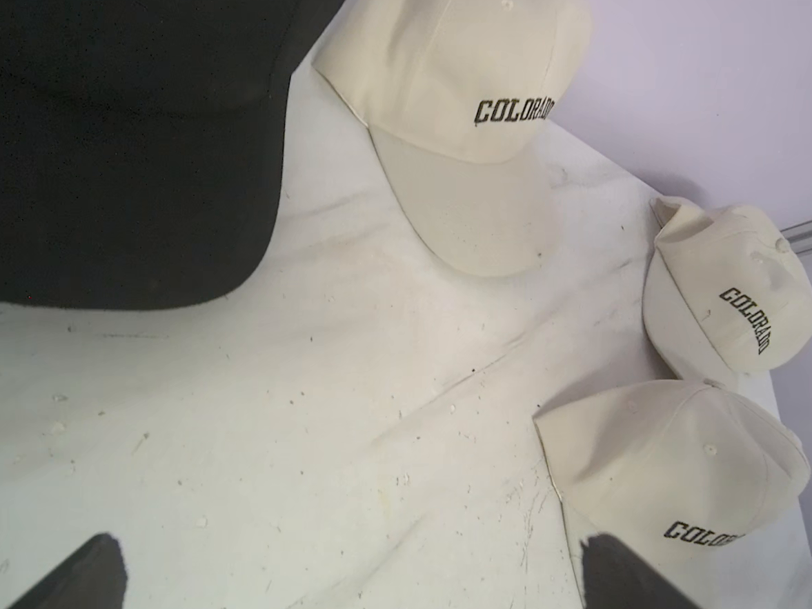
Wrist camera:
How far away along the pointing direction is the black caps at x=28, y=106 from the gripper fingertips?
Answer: Approximately 12.3 cm
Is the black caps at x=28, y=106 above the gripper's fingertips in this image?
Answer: Yes
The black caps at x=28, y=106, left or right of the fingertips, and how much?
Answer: 12.3 cm left
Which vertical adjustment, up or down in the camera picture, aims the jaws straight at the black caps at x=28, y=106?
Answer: Up
